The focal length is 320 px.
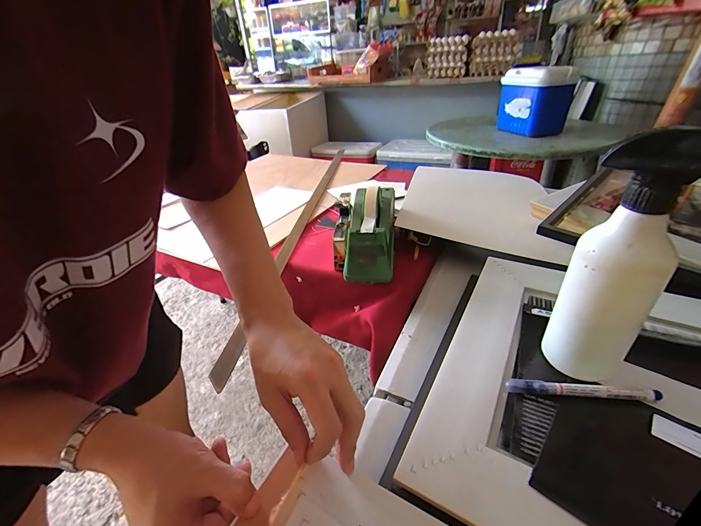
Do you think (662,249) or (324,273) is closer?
(662,249)

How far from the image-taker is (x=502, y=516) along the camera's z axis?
23.7 centimetres

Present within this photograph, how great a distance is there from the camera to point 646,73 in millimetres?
1701

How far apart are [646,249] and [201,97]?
0.371 meters

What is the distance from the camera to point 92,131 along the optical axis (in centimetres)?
20.5

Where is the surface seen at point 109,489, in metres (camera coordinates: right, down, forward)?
(-0.720, 0.677, 0.964)

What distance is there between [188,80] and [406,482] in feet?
1.179

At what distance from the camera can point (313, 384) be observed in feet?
0.827

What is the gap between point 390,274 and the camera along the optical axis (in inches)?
20.06

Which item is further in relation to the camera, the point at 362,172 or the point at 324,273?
the point at 362,172

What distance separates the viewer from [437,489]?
0.837 ft

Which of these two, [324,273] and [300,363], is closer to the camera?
[300,363]

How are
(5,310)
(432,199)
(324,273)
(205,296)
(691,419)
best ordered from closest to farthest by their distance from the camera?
(5,310)
(691,419)
(324,273)
(432,199)
(205,296)

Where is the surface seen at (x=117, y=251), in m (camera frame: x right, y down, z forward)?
(-0.183, -0.009, 0.253)

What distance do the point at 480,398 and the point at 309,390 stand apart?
0.179 metres

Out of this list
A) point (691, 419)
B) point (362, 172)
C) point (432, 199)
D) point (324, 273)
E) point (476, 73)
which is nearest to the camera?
point (691, 419)

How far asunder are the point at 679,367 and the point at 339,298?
0.431 meters

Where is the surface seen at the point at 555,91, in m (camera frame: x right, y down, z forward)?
(0.873, -0.731, 1.373)

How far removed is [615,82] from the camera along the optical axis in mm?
1789

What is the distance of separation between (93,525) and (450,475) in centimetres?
113.4

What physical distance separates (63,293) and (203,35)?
0.229 m

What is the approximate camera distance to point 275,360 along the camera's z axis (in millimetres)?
273

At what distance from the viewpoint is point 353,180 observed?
1007 millimetres
